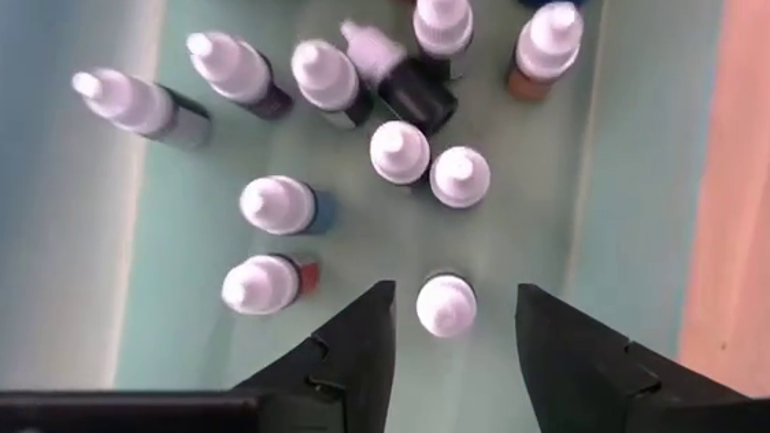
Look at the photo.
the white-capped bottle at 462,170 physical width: 0.7 inches.
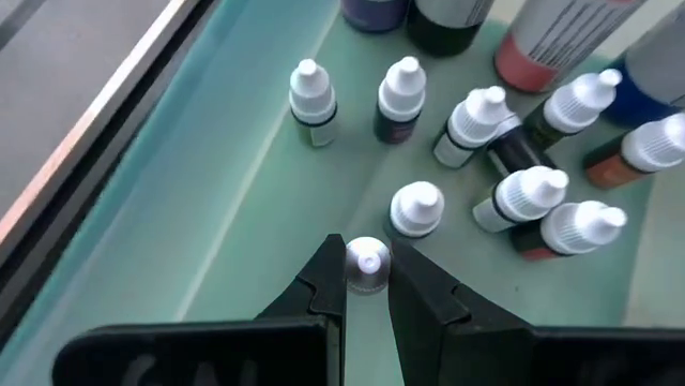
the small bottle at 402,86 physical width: 0.7 inches.
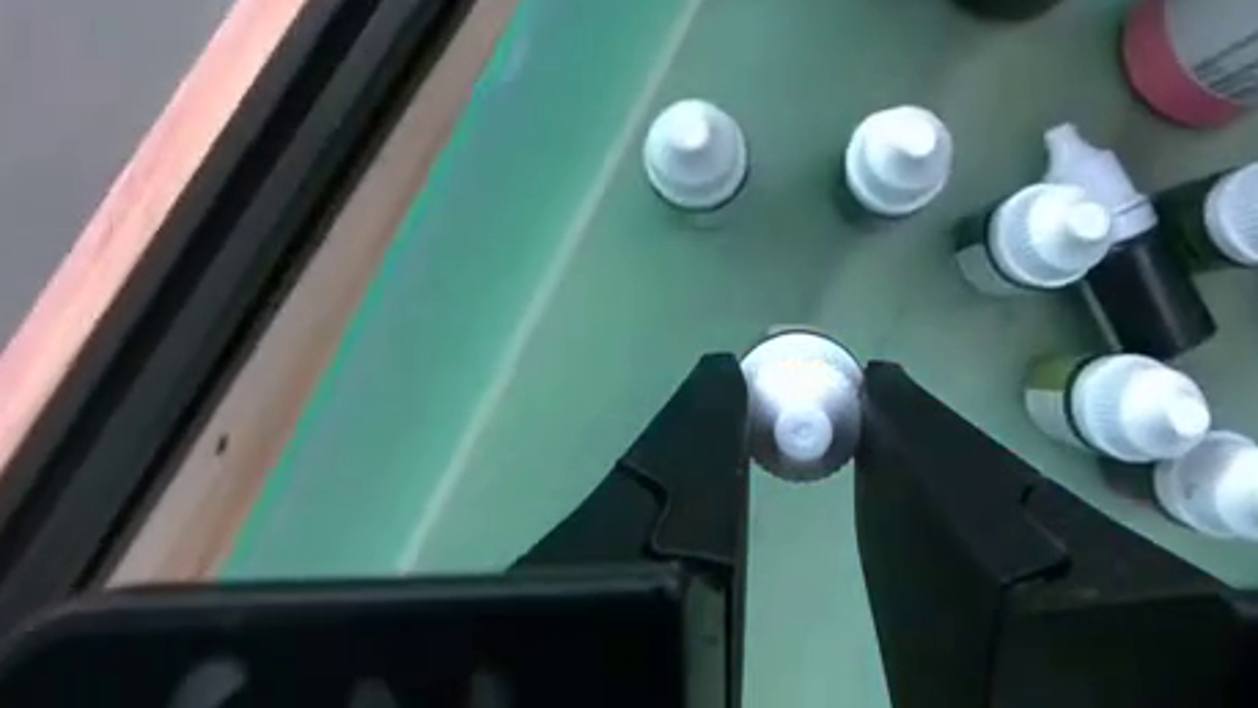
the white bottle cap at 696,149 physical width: 0.7 inches.
